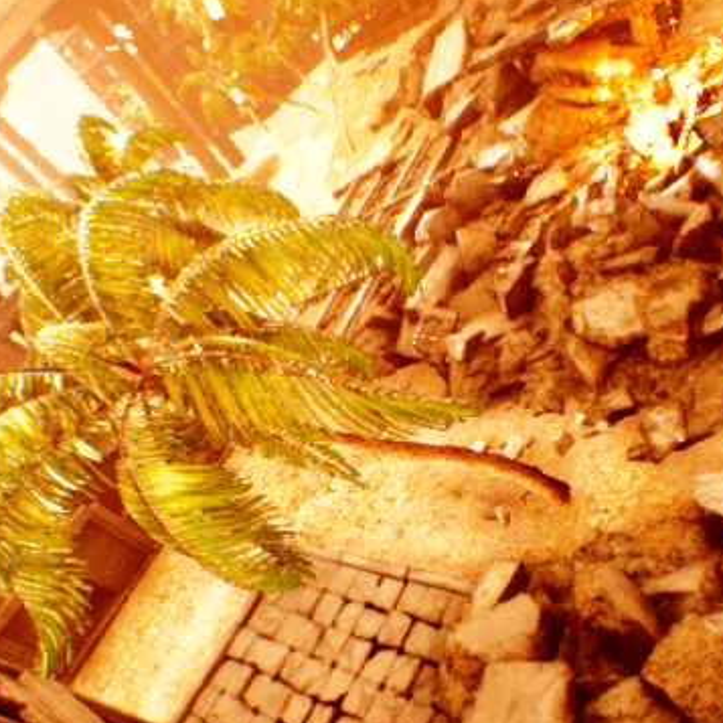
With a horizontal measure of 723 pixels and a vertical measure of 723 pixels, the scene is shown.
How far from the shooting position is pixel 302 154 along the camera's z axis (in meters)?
62.8

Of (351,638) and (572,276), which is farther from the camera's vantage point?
(572,276)

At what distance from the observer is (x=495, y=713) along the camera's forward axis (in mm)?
9106

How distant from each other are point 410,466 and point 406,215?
43.6 ft

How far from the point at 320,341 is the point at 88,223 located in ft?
11.9

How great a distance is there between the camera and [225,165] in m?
75.1

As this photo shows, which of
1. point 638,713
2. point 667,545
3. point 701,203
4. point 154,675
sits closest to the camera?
point 638,713

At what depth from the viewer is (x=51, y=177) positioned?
272 ft

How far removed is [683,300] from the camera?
15027mm

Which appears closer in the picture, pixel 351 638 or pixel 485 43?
pixel 351 638

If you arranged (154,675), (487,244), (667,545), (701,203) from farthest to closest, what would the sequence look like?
(487,244)
(154,675)
(701,203)
(667,545)

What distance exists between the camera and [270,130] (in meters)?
72.4

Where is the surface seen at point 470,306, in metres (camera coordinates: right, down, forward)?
(3.88, -1.77, 22.63)

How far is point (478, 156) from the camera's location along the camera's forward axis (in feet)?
88.6

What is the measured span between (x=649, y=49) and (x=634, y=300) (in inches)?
556

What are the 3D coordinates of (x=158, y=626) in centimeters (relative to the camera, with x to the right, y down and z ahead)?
(-667, 896, 2176)

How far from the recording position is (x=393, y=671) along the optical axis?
44.6 ft

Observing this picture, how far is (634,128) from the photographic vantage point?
23.0m

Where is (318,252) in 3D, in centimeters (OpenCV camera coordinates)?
(-54, -153, 1025)

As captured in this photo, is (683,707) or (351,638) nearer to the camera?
(683,707)

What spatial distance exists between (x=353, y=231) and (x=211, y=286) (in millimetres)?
2255

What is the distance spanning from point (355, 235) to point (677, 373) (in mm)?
8635

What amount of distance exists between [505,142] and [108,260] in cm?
1987
